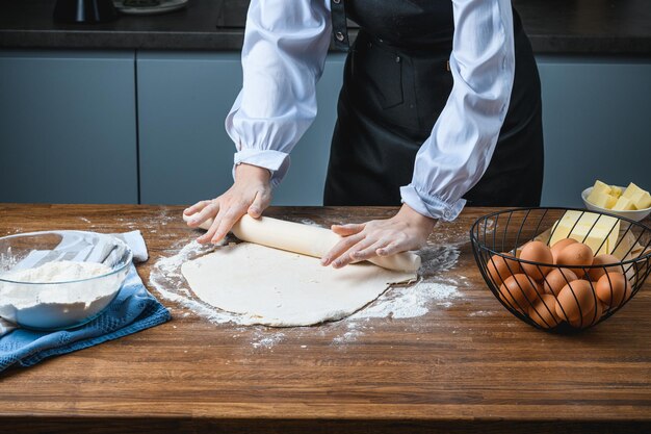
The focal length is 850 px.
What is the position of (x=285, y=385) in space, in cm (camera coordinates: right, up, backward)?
(-5, -19, -96)

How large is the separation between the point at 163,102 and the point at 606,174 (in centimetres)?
133

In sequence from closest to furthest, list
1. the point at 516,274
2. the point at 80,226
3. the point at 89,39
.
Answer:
the point at 516,274
the point at 80,226
the point at 89,39

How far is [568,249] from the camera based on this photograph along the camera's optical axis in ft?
3.50

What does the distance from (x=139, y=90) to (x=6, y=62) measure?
0.38 m

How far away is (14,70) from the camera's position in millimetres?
2430

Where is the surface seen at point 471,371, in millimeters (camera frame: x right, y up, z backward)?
(172, -181, -1003)

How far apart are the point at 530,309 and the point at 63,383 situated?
57 cm

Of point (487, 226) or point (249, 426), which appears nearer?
point (249, 426)

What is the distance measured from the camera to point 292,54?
1.58 m

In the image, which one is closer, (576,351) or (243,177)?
(576,351)

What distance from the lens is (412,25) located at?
1559 mm

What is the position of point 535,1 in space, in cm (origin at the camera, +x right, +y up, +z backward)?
(70, 72, -287)

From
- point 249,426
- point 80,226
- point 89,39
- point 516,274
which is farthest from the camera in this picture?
point 89,39

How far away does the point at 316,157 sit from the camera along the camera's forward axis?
2553mm

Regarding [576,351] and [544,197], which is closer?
[576,351]

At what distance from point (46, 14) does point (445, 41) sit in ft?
4.88

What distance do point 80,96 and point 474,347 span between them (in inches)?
68.4

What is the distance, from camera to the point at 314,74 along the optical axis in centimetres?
164

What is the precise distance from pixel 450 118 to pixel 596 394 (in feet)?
1.76

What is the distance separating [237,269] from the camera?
129 centimetres

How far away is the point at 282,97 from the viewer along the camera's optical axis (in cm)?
155

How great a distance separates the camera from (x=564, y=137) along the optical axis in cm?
253
